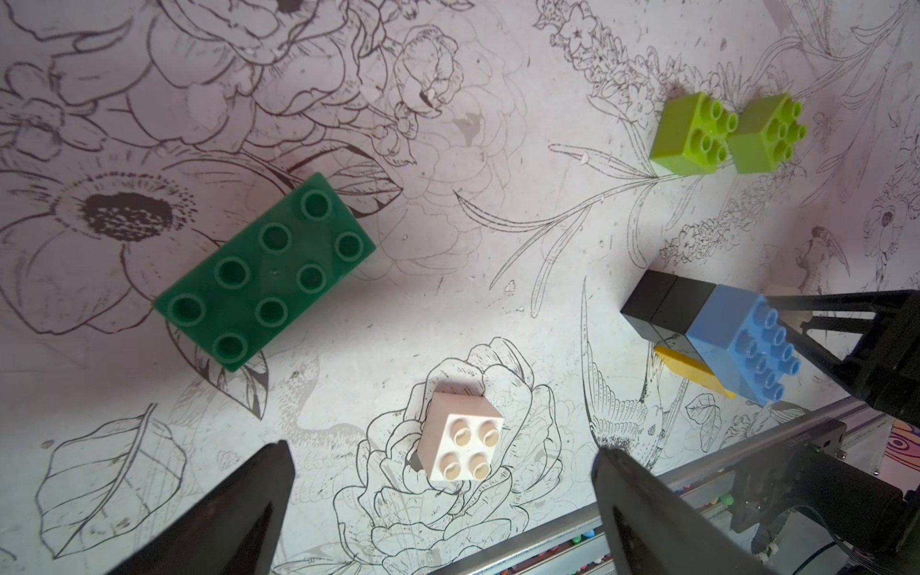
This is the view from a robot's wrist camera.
In camera depth, does carrying the blue body brick near x=736, y=336 to the dark green long brick near x=234, y=302 take it farther from the lens or closer to the lens?
=> Closer
Moving the dark green long brick near x=234, y=302 toward the blue body brick near x=736, y=336: is that a move to the left or to the right in this view?
=> Right
As seen in this image, should the gripper go down or up to get clear of the dark green long brick near x=234, y=302?
=> Down
